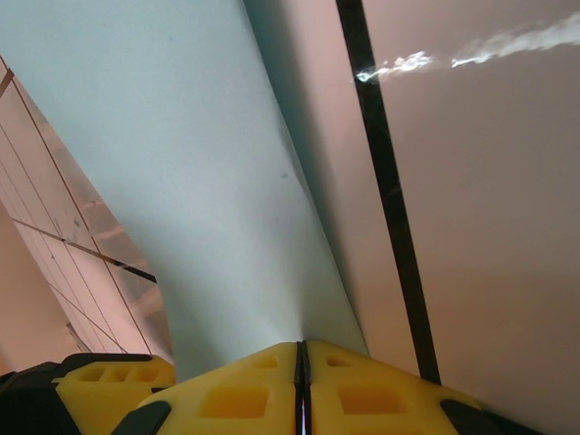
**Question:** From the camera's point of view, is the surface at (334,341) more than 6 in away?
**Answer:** no

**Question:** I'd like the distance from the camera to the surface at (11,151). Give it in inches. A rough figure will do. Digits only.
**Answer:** 11

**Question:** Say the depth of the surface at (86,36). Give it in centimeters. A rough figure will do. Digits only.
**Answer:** 10

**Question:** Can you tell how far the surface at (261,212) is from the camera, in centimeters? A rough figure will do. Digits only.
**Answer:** 8

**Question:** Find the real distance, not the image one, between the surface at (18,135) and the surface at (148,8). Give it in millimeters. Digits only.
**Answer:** 213

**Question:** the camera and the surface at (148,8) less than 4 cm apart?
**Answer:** no

